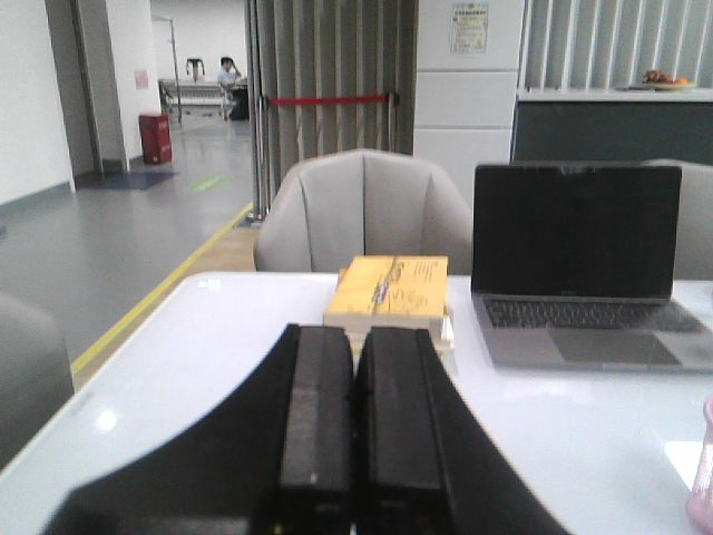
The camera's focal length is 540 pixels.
<question>How much is the distance from the surface at 60,435 to the surface at 308,359? Use meters. Round it. Leave out the unit.</question>
<answer>0.56</answer>
<question>Does the surface at 482,331 fall at a range of less than 0.5 m from the camera?</question>
<answer>no</answer>
<question>Would the surface at 372,182 be more than 0.7 m from the camera in this shot?</question>
<answer>yes</answer>
